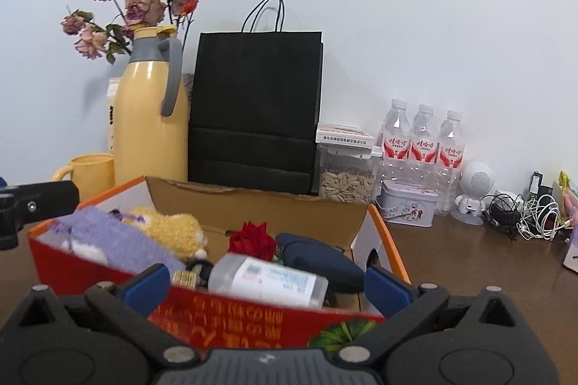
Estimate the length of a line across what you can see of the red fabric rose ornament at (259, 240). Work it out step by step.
True span ≈ 4.5 cm
Opposite edges: (233, 234), (276, 244)
Span in pixels = sqrt((276 - 233)^2 + (244 - 234)^2) = 44 px
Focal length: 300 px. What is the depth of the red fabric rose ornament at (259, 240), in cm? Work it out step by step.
Distance from the camera = focal length * true span / span in pixels = 300 * 4.5 / 44 = 30.7 cm
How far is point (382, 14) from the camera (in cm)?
52.5
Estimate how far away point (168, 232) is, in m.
0.305
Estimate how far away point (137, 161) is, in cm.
45.9
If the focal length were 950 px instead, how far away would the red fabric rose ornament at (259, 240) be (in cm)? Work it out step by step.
Distance from the camera = focal length * true span / span in pixels = 950 * 4.5 / 44 = 97.2 cm
